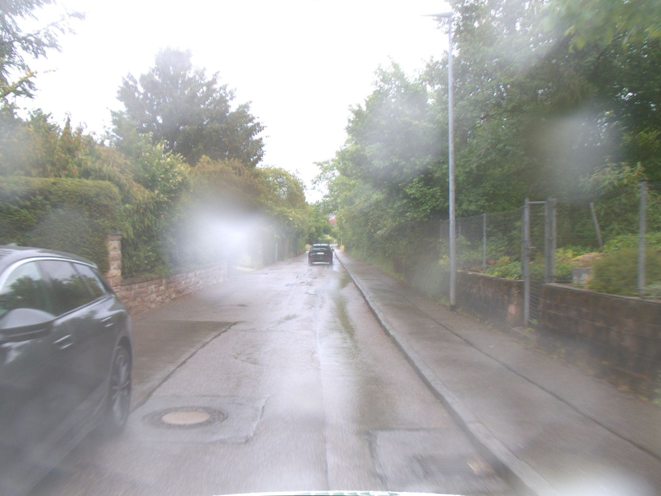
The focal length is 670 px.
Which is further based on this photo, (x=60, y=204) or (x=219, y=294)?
(x=219, y=294)

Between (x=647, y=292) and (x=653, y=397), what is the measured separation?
4.18 feet

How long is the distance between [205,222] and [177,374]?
12170 millimetres

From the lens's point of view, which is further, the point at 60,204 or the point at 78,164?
the point at 78,164

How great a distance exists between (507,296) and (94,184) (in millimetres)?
7684

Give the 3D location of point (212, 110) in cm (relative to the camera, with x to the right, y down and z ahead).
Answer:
(-468, -520, 2630)

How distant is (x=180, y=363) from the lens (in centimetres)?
891

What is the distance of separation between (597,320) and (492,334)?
3.24 meters

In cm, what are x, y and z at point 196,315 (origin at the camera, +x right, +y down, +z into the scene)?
(-299, 142, 1474)

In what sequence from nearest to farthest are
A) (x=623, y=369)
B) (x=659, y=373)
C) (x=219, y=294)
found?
(x=659, y=373) < (x=623, y=369) < (x=219, y=294)

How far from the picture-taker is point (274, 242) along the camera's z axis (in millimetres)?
49318

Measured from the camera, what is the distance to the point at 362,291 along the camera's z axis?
2073 cm

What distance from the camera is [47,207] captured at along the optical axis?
11.4m

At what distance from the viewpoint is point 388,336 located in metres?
11.5

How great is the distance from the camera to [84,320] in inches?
186

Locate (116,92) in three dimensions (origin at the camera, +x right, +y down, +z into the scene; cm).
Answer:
(-761, -527, 2349)

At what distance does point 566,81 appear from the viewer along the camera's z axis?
1504cm

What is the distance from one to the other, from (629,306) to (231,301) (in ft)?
40.8

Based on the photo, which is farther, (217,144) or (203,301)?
(217,144)

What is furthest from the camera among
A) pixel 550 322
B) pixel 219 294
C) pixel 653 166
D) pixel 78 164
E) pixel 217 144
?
pixel 217 144

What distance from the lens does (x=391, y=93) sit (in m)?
18.1

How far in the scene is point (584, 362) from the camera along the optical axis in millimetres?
7550

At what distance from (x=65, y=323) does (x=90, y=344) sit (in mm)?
222
